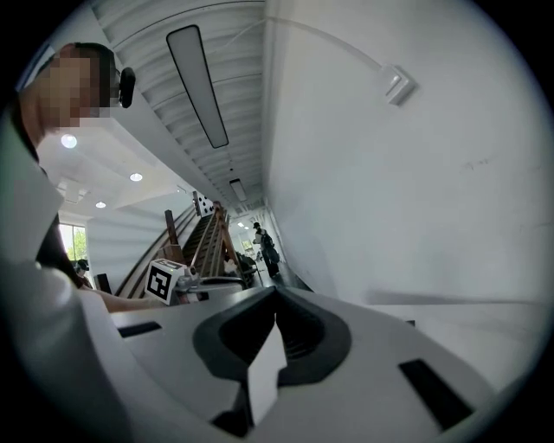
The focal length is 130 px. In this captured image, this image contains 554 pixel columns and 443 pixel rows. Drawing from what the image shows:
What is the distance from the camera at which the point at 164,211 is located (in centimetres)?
271.6

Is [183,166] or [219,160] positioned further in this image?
[219,160]

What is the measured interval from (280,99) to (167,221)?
347.1 centimetres

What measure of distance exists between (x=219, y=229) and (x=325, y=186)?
2.526 metres

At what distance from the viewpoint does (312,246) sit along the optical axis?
1312 millimetres

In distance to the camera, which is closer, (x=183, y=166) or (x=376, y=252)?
(x=376, y=252)

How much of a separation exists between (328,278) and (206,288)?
116.0 cm

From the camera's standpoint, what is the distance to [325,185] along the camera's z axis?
2.423ft

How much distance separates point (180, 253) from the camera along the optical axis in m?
0.991

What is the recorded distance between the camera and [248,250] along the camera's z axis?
486.1 centimetres

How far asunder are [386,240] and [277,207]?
6.754 ft

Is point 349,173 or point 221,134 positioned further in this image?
point 221,134

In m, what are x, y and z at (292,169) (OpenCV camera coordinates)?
(0.117, -0.479, 1.131)

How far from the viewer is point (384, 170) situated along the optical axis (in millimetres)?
346

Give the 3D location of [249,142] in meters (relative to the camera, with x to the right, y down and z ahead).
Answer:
(-0.463, -1.252, 1.841)

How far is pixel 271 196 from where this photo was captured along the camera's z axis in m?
2.657

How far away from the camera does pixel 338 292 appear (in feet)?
3.312
